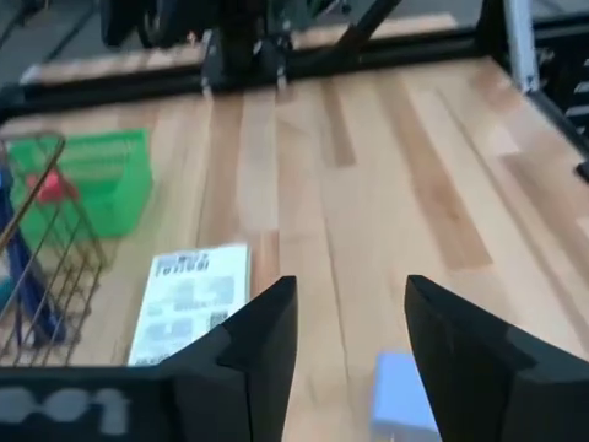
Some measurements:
### what's the real distance pixel (161, 74) to pixel (75, 345)
A rough figure will do.
I'd say 0.45 m.

### Give me the depth of pixel (373, 181). A rough figure will do.
Somewhere near 0.42 m.

### What's the 3D distance pixel (205, 192) to pixel (373, 181)? A rough figure will do.
Just about 0.18 m.

